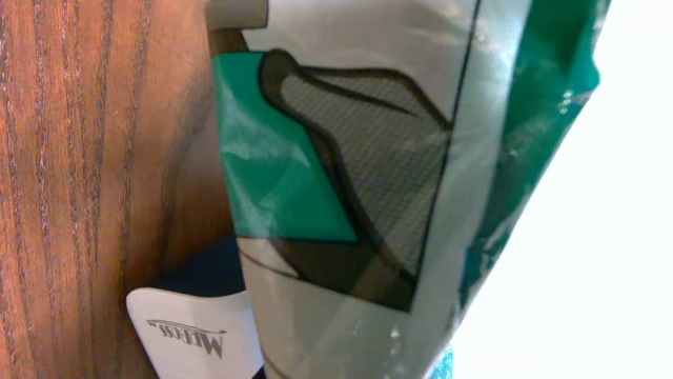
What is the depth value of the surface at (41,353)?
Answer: ~11.5 cm
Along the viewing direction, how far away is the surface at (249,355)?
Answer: ~11.1 cm
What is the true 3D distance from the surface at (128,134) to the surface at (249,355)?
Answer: ~9.3 cm
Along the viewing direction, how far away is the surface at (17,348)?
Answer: ~10.9 cm
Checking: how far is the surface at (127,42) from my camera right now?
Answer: ~12.6 cm
